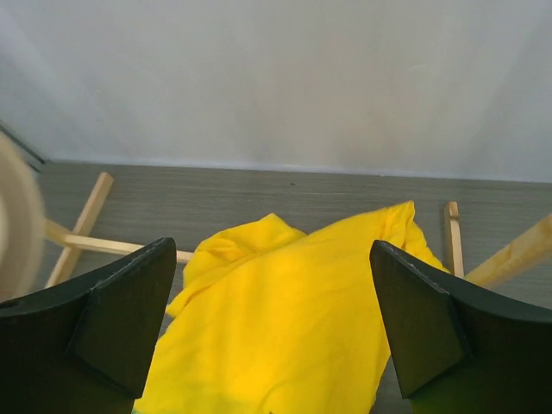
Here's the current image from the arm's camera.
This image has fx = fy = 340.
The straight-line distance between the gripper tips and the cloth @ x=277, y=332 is 25.8 centimeters.
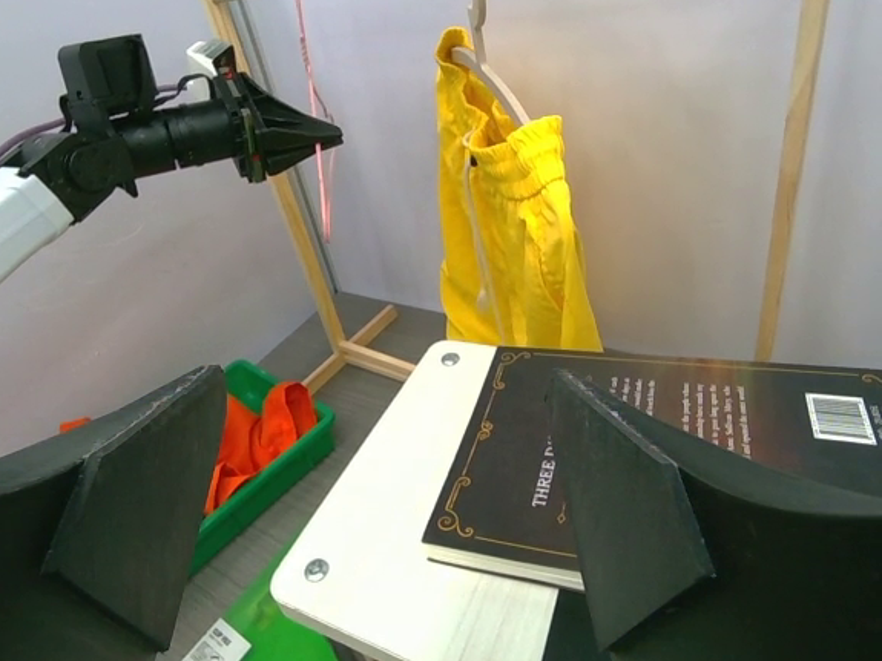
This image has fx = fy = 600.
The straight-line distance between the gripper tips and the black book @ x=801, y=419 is 23.7 centimeters.
